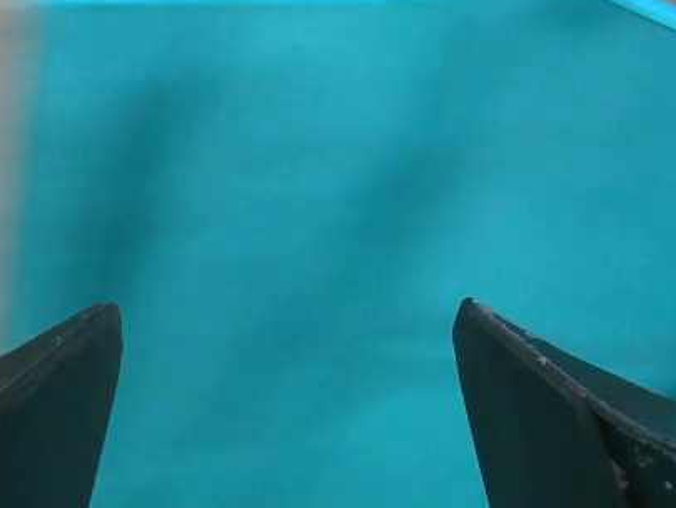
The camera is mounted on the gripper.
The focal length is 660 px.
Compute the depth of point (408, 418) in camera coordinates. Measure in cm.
about 28.0 centimetres
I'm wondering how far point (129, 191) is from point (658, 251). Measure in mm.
about 219 millimetres
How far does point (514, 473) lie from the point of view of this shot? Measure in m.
about 0.112 metres
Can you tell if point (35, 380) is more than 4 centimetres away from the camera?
yes
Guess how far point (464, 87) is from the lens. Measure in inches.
about 10.1 inches
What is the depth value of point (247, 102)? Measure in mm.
about 241 millimetres
